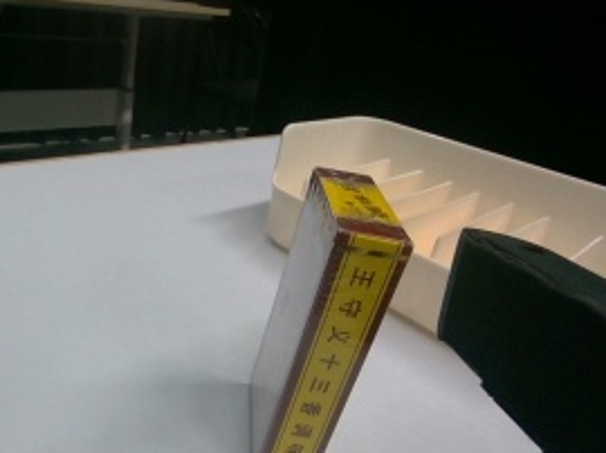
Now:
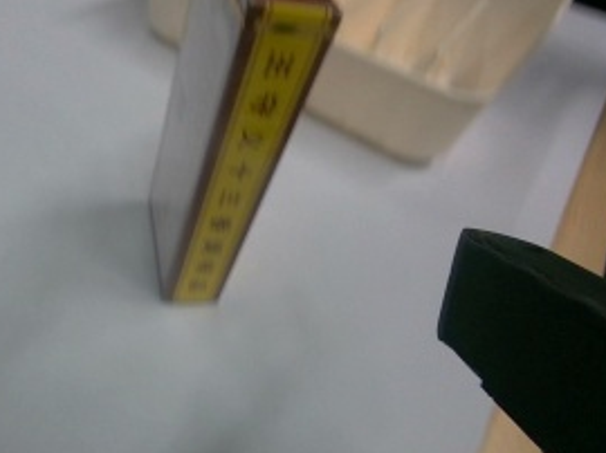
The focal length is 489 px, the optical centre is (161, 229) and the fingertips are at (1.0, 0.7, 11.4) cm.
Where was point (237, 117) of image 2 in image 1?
[327, 315]
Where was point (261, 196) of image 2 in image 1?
[350, 387]
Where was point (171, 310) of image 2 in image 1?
out of view
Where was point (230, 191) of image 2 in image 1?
[320, 379]
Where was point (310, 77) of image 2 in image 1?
[389, 290]
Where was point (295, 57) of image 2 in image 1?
[375, 273]
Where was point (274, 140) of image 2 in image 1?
[360, 339]
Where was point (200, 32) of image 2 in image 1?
[303, 246]
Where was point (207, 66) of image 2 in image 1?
[306, 273]
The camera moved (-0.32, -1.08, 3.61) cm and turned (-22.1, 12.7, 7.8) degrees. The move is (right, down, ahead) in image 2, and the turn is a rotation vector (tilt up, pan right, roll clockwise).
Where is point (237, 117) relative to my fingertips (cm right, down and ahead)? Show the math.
Match in image 1: (327, 315)
Lens distortion: small
Corrected for the turn = (327, 315) rotated by (22.1, -12.7, -7.8) degrees = (210, 109)
Parallax in x = 210 - 237 = -27 px
Pixels from centre = 210 - 161 = 49 px
Depth = (focal length * move right - pixels from centre * move ahead) / parallax = (489 * (-0.32) - 49 * 3.61) / (-27) = (-156.48 - 176.89) / (-27) = -333.37 / (-27) = 12.3 cm
Right of the camera = (x - centre x) * depth / focal length = (237 - 161) * 12.3 / 489 = 1.9 cm
Down from the camera = (y - centre y) * depth / focal length = (117 - 229) * 12.3 / 489 = -2.8 cm
Offset = (right, down, depth) - fingertips = (1.9, -2.8, 12.3) - (1.0, 0.7, 11.4) = (0.9, -3.5, 0.9) cm
Between the fingers? no
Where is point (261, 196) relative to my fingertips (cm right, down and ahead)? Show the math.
Match in image 1: (350, 387)
Lens distortion: small
Corrected for the turn = (350, 387) rotated by (22.1, -12.7, -7.8) degrees = (233, 172)
Parallax in x = 233 - 261 = -28 px
Pixels from centre = 233 - 161 = 72 px
Depth = (focal length * move right - pixels from centre * move ahead) / parallax = (489 * (-0.32) - 72 * 3.61) / (-28) = (-156.48 - 259.92) / (-28) = -416.4 / (-28) = 14.9 cm
Right of the camera = (x - centre x) * depth / focal length = (261 - 161) * 14.9 / 489 = 3.0 cm
Down from the camera = (y - centre y) * depth / focal length = (196 - 229) * 14.9 / 489 = -1.0 cm
Offset = (right, down, depth) - fingertips = (3.0, -1.0, 14.9) - (1.0, 0.7, 11.4) = (2.0, -1.7, 3.5) cm
Between the fingers? no
